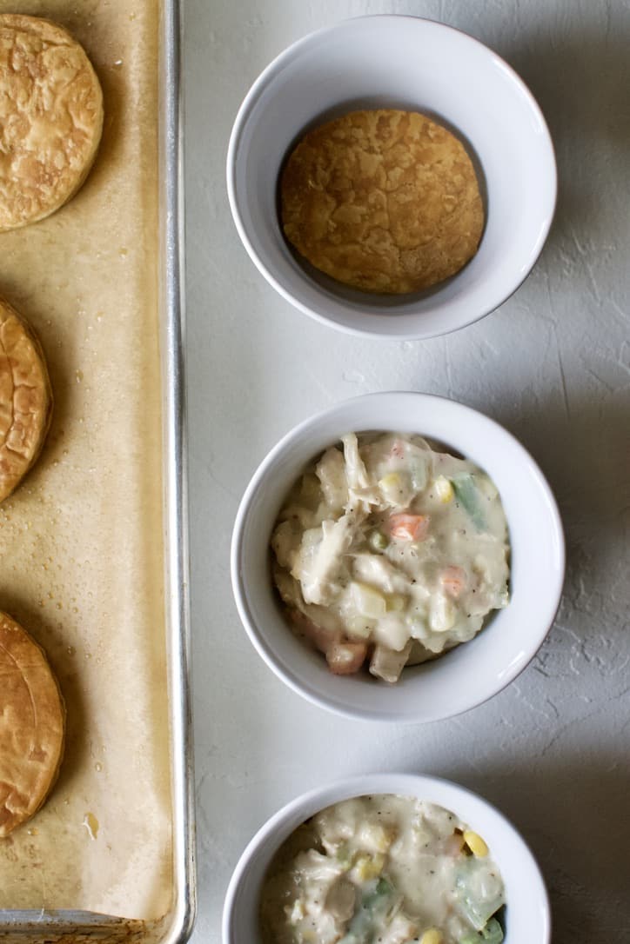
The depth of the white ramekin near (466, 659) is 0.526 m.
The actual distance between the green bean piece near (468, 497) and the white ramekin near (466, 659) is close to 0.058 m.
Looking through the camera, the golden pastry round near (382, 200) is about 0.548 m away.
Going straight from point (394, 489) to the golden pastry round near (382, 200) covers 0.114 m.
In this image, the depth of point (151, 660) is roughly 0.565 m.
From the lens, point (71, 525) is about 0.573 m away.
